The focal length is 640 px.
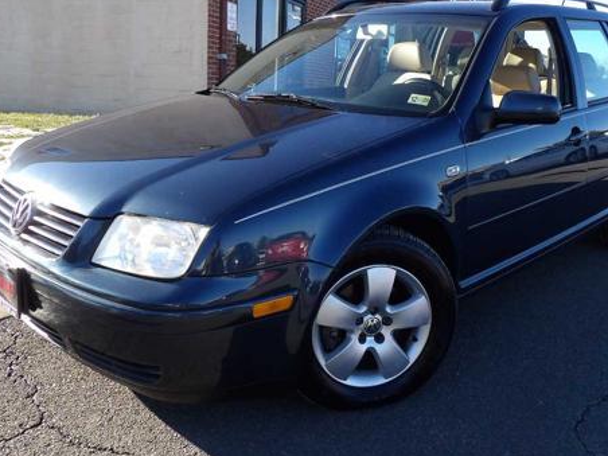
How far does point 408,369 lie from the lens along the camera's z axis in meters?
2.69

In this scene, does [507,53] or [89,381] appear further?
[507,53]

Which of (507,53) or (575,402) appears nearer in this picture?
(575,402)

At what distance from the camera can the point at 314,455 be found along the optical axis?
2345mm

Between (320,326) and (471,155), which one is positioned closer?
(320,326)

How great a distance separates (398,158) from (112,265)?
117 cm

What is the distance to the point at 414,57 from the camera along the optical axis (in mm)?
3296

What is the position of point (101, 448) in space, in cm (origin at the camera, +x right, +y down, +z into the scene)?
(-73, 79, 237)

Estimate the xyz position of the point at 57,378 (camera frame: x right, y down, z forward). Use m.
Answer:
(-1.05, 0.64, 2.81)

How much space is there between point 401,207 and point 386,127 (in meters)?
0.42

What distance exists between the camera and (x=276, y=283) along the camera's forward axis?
2.18 meters

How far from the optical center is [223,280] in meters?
2.10

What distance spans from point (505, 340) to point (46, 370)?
2199 mm

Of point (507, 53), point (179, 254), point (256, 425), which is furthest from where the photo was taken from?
point (507, 53)

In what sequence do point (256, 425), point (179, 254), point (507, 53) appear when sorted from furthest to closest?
point (507, 53)
point (256, 425)
point (179, 254)

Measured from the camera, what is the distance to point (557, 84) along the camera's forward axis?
3.73 metres

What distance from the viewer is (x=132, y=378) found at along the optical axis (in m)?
2.19

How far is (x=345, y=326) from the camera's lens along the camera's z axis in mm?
2463

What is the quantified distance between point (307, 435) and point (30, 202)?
4.54ft

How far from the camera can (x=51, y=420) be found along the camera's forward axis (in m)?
2.53

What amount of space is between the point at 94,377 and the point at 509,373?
73.0 inches

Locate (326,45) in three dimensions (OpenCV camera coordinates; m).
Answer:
(0.13, -1.06, 3.66)

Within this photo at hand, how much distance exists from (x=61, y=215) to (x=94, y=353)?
0.51 m
